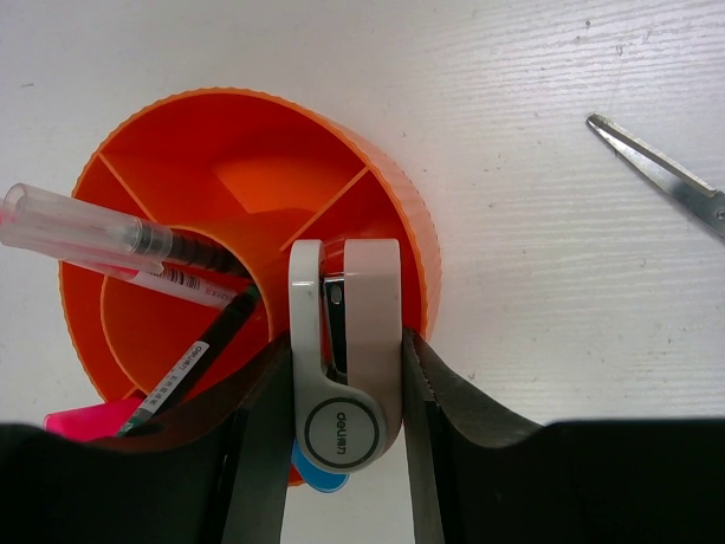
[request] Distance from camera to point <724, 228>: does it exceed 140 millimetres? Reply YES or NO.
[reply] YES
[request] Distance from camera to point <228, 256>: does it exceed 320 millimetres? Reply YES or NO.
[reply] NO
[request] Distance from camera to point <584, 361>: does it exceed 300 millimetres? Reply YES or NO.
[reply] NO
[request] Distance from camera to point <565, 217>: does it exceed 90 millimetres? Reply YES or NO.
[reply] YES
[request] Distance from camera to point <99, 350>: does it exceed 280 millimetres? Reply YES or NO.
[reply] NO
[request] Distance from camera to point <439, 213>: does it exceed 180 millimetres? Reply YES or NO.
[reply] YES
